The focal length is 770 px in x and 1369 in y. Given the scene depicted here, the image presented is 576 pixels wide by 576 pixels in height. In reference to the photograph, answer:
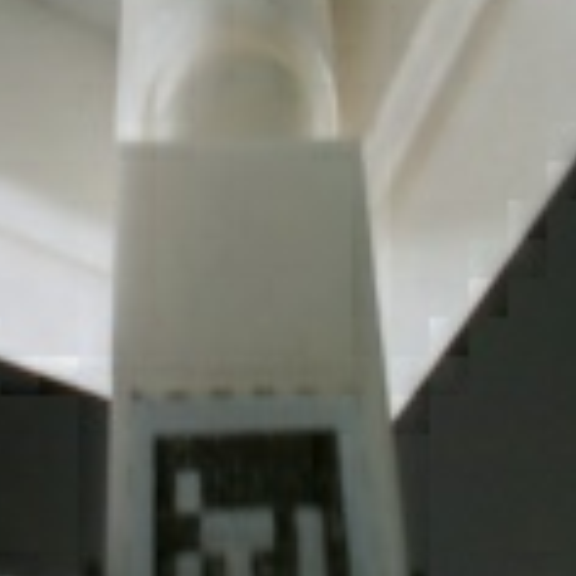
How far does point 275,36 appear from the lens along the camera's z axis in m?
0.098

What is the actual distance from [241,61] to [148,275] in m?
0.025

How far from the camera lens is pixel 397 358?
0.142 m

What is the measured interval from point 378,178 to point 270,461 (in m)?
0.051

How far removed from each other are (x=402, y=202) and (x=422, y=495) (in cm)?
11.3

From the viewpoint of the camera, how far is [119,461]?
0.073 m

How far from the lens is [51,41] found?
0.128 metres

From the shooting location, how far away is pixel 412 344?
14.0cm

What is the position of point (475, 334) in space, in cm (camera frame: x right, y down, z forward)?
(4.4, 0.6, 19.1)

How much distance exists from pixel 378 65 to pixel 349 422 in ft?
0.153

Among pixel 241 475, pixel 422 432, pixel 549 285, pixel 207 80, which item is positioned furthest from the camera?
pixel 422 432

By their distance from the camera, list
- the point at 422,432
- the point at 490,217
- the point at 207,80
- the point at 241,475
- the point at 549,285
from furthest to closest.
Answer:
the point at 422,432, the point at 549,285, the point at 490,217, the point at 207,80, the point at 241,475

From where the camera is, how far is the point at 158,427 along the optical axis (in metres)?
0.074

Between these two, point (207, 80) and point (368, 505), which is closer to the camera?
point (368, 505)

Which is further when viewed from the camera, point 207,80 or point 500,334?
point 500,334

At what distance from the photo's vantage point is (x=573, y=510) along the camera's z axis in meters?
0.234

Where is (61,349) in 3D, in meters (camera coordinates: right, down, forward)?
(-0.041, 0.006, 0.136)

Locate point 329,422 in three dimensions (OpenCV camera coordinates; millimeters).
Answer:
(4, 7, 77)

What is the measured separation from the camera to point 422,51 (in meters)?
0.108

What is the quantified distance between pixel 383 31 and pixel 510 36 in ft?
0.058

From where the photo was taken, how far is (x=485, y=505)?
23.0 cm

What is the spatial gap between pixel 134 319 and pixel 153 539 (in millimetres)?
13

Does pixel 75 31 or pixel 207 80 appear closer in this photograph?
pixel 207 80
